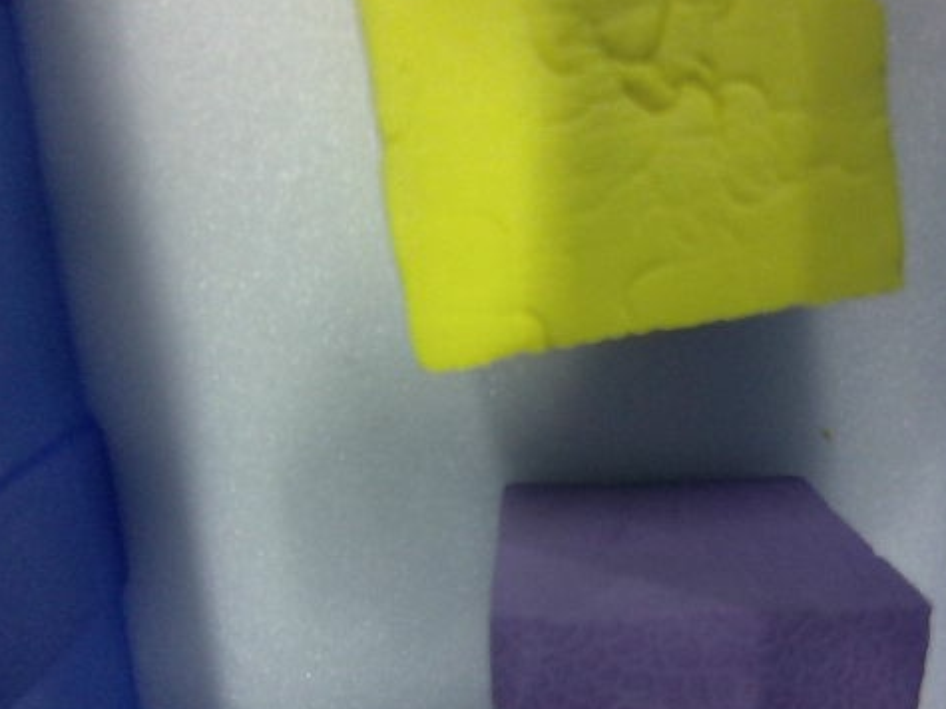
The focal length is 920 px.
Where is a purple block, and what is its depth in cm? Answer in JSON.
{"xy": [702, 696], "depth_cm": 13.3}
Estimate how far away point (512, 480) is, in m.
0.191
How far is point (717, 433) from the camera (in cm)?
18.9
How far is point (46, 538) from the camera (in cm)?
17.1
